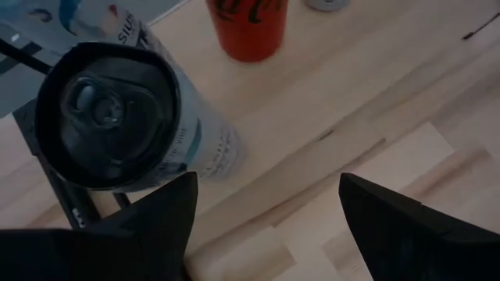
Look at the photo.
the black lid seen at (106, 120) breadth: 1.9 inches
